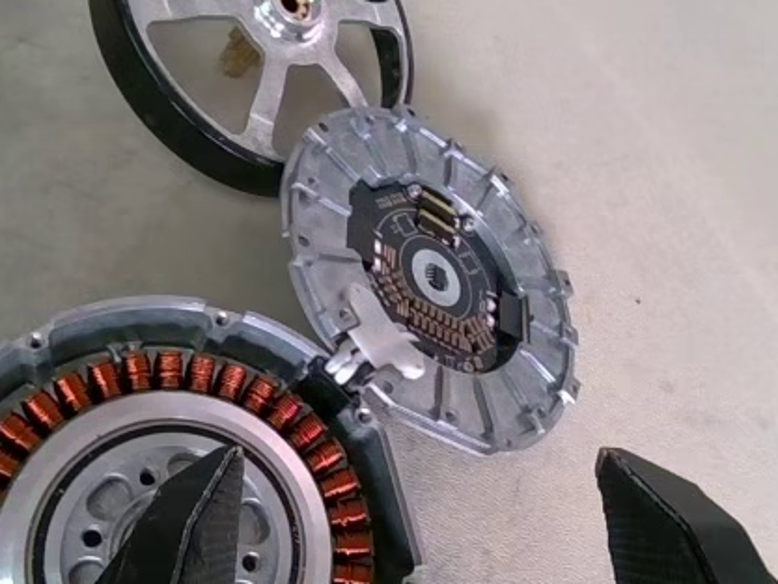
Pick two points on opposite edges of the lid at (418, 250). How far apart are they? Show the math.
Real size ≈ 8.7 cm
Edges: (361, 108), (499, 451)
Apparent size = √((499 − 361)² + (451 − 108)²) = 370 px
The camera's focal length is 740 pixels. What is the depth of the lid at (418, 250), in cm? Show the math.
Distance = focal length × real size / apparent size = 740 × 8.7 / 370 = 17.4 cm
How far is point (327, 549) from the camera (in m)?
0.135
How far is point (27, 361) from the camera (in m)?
0.128
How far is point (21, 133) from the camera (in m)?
0.171
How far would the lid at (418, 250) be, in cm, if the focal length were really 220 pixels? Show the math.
Distance = focal length × real size / apparent size = 220 × 8.7 / 370 = 5.2 cm
